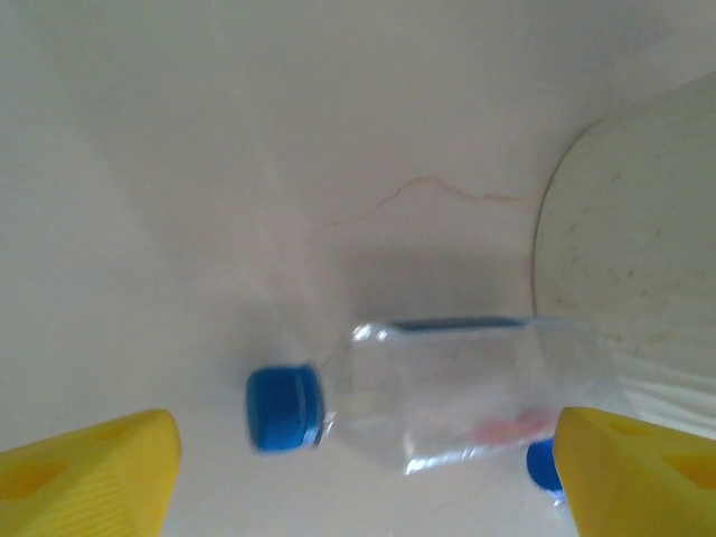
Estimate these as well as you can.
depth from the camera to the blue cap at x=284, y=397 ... 15.0 cm.
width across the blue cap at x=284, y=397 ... 2.7 cm.
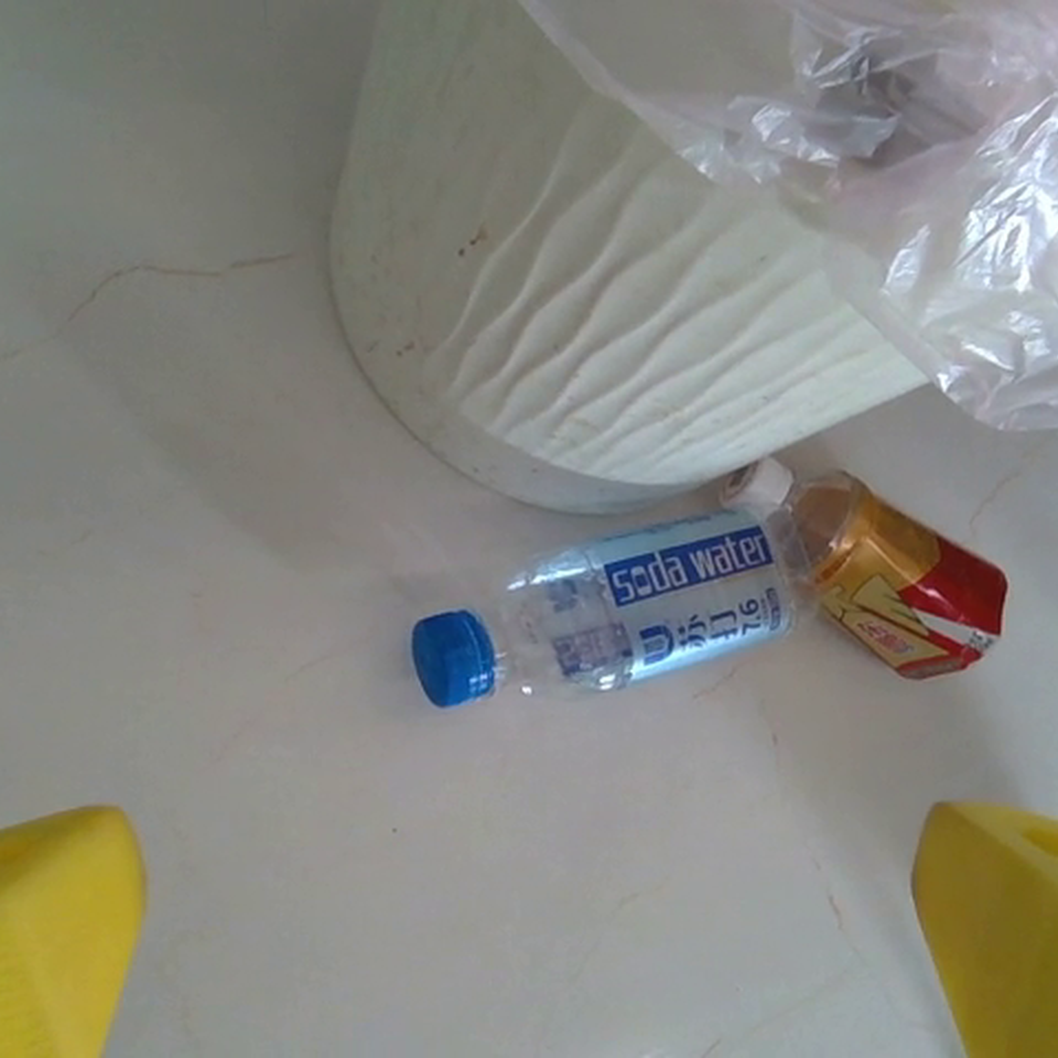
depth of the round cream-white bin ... 23.7 cm.
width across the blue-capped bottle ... 5.1 cm.
